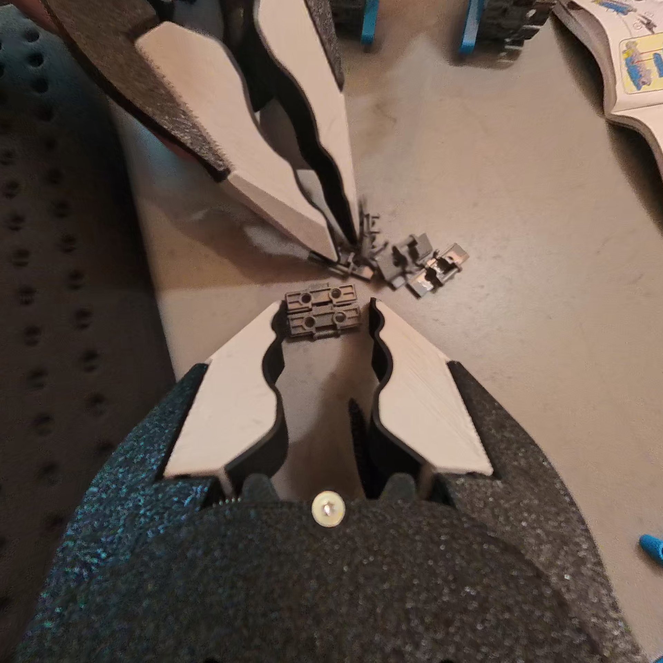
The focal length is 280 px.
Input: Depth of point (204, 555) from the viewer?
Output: approx. 4.6 cm
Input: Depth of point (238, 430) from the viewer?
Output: approx. 7.1 cm
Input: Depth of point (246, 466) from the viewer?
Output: approx. 6.5 cm
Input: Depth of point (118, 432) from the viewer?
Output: approx. 12.3 cm
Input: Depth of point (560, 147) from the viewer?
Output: approx. 17.6 cm
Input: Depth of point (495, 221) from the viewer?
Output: approx. 16.5 cm
